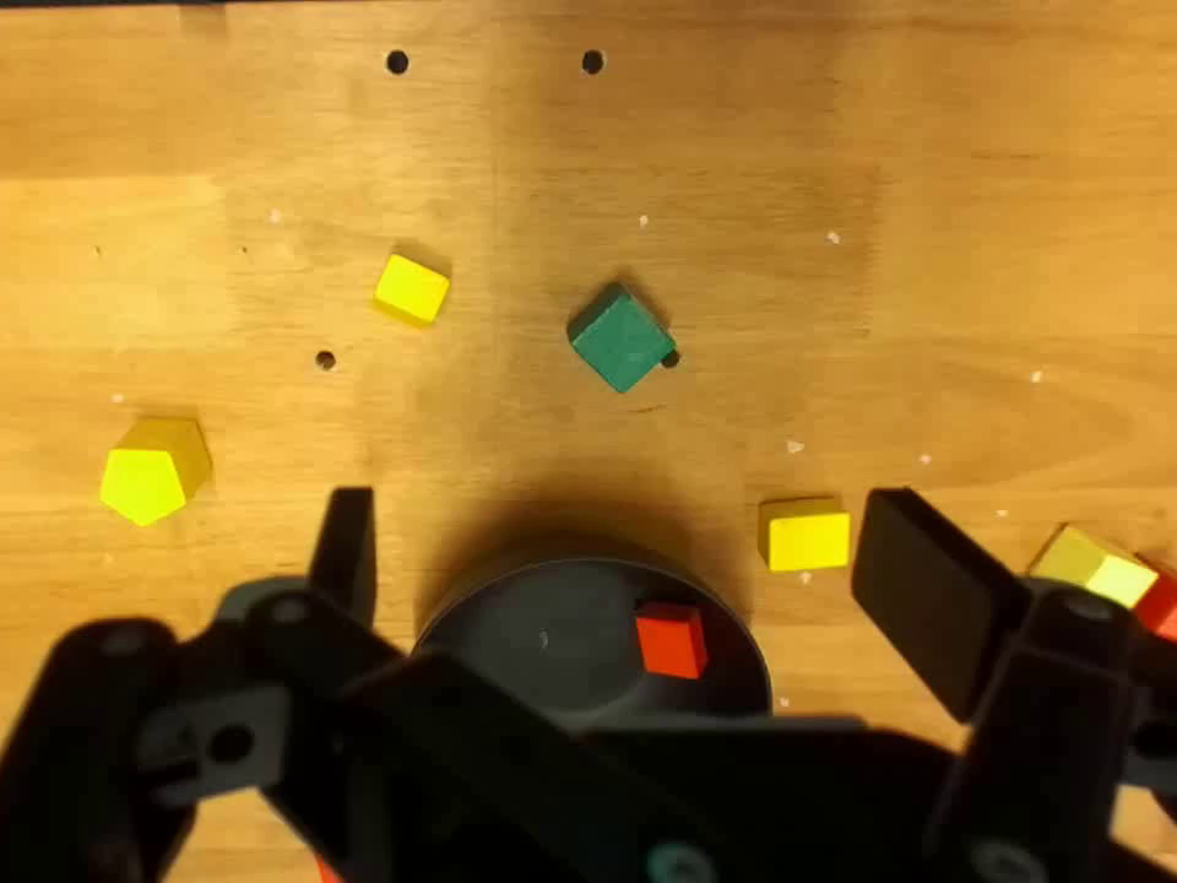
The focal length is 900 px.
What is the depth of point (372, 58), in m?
0.37
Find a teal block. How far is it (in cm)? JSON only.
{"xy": [622, 339], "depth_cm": 38.5}
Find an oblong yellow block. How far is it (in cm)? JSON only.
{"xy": [807, 543], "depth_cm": 42.5}
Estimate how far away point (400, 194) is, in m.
0.39
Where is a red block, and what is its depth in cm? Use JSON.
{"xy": [673, 643], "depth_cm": 44.2}
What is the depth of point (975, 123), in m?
0.37
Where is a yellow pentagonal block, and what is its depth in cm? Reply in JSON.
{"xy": [142, 483], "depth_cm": 40.2}
